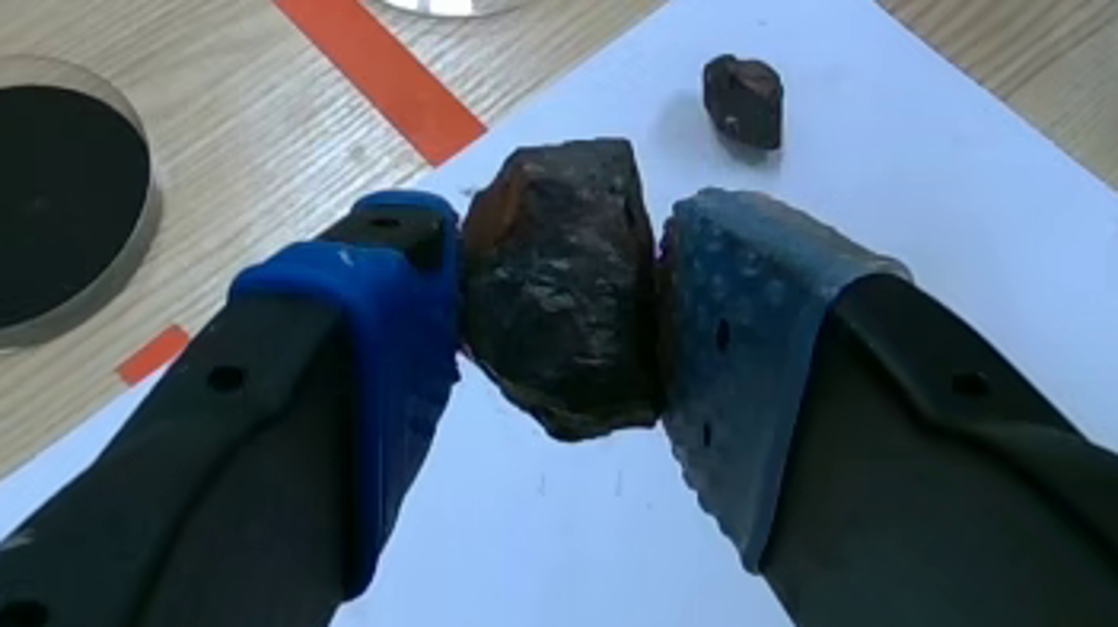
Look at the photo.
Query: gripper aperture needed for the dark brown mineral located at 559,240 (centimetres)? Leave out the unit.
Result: 2.1
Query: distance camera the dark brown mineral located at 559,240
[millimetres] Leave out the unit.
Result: 134
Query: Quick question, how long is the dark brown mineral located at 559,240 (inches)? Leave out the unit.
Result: 1.3
